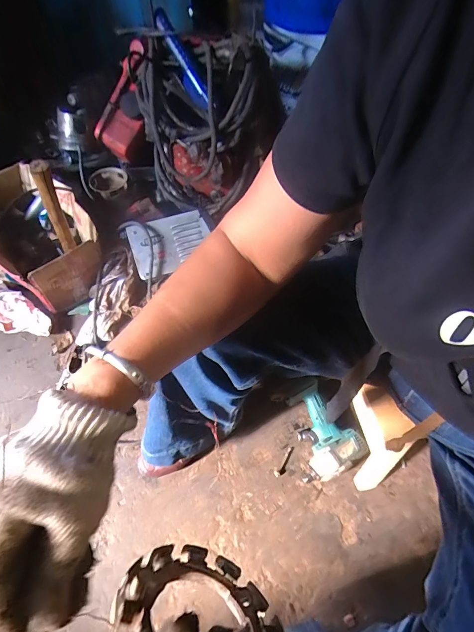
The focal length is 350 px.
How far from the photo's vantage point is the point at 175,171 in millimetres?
991

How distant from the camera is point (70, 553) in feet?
0.613

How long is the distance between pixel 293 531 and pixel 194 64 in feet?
3.182

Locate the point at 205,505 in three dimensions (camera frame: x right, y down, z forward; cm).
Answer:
(-6.3, 37.8, 68.2)

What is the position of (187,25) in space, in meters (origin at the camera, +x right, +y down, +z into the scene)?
(-0.157, -0.904, 1.125)

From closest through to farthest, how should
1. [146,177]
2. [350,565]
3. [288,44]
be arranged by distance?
1. [350,565]
2. [288,44]
3. [146,177]

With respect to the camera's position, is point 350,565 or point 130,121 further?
point 130,121

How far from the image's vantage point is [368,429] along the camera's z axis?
2.008ft

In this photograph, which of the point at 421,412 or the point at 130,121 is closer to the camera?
the point at 421,412

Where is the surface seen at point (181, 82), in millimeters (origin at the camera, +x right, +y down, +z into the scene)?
(-124, -515, 793)

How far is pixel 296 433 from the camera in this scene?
767 millimetres

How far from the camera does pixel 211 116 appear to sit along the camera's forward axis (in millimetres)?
806

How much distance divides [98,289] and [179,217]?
280mm

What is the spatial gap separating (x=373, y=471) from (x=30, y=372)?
2.600 feet

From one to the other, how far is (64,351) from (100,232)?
322 millimetres

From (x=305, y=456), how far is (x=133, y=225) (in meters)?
0.679

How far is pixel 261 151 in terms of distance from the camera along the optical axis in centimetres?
97.0

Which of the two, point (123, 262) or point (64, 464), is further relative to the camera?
point (123, 262)

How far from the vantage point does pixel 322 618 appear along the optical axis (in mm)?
594

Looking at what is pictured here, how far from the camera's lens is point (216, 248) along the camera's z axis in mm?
321

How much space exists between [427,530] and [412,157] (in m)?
0.730

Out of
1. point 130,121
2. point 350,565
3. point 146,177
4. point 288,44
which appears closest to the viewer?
point 350,565

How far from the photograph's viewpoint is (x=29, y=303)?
894 millimetres
